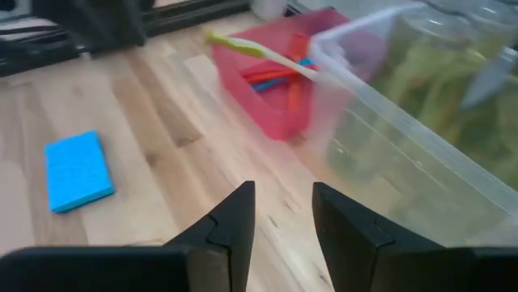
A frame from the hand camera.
I need to move sideways to line up with the light blue sponge, and the move is 21.9 centimetres to the left.
Moving straight along its axis, the tool tip reaches the level of the light blue sponge after 17.1 centimetres.
